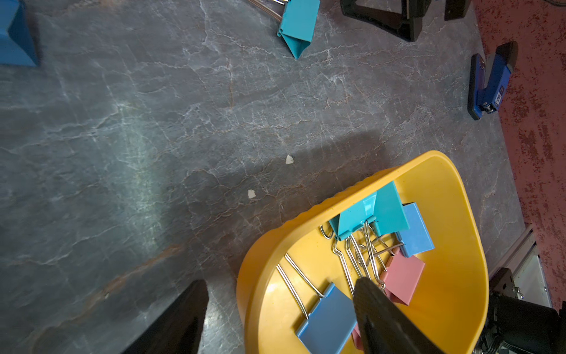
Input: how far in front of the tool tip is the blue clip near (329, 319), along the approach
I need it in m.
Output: Around 0.035 m forward.
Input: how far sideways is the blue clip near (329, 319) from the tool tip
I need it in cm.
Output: I'd say 4.0 cm right.
